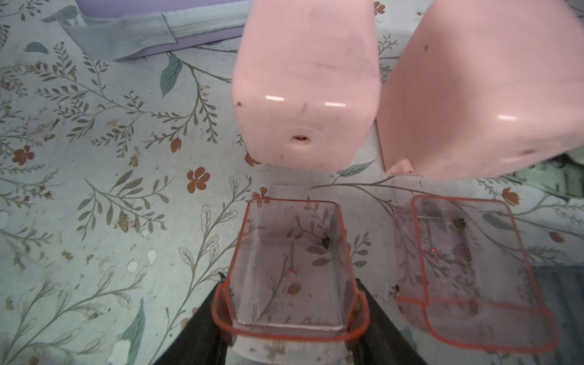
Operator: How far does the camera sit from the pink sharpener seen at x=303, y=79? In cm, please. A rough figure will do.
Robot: 7 centimetres
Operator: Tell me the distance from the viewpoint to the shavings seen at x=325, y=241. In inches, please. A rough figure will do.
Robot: 5 inches
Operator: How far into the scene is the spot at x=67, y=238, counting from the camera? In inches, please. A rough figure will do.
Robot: 5 inches
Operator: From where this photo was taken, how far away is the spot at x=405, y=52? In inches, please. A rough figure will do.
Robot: 4 inches
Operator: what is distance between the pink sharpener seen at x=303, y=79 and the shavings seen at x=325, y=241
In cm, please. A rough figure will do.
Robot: 9 centimetres
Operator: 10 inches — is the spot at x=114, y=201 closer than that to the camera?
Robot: yes
